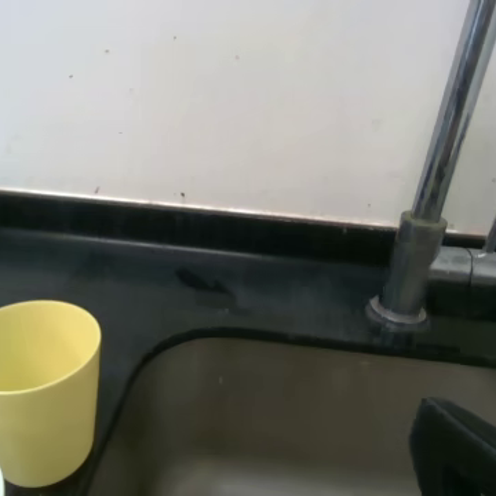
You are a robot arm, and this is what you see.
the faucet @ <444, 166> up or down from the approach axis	Down.
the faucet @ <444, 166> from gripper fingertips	33.8cm.
